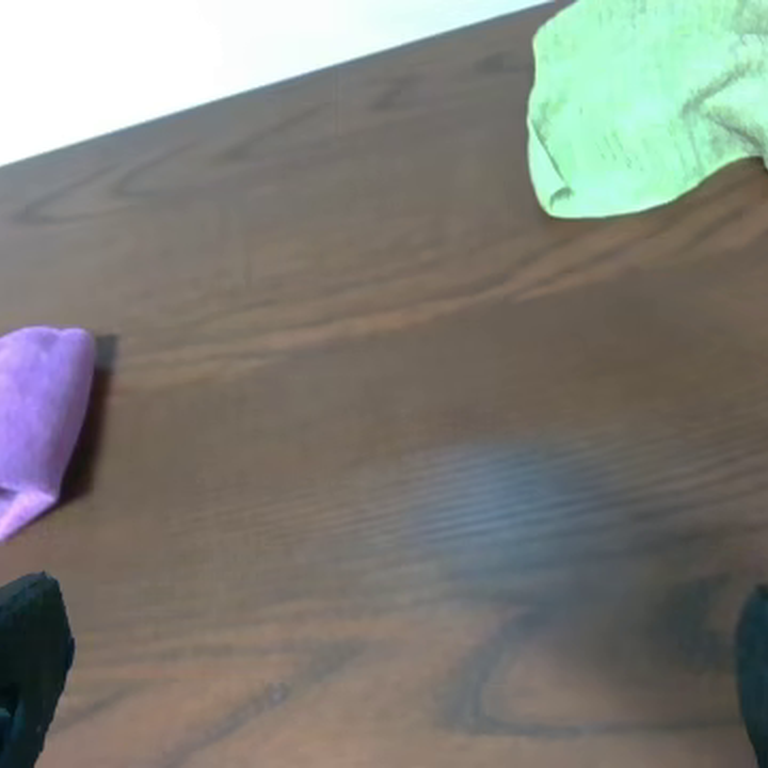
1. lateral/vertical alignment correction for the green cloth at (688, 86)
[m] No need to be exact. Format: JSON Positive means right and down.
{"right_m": 0.17, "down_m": -0.06}
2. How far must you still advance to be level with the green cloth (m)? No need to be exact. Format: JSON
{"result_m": 0.38}
